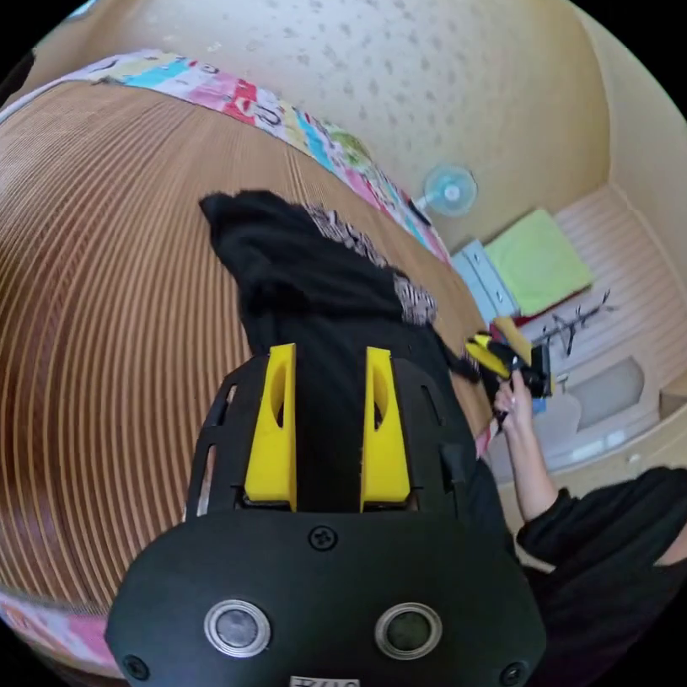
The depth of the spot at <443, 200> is 1341 millimetres.
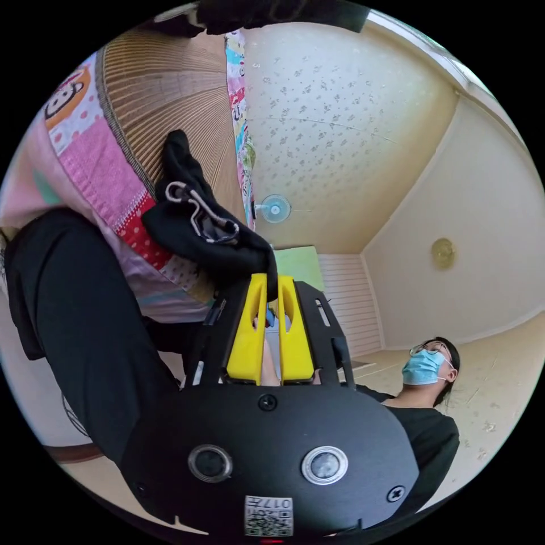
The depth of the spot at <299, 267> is 2910 millimetres.
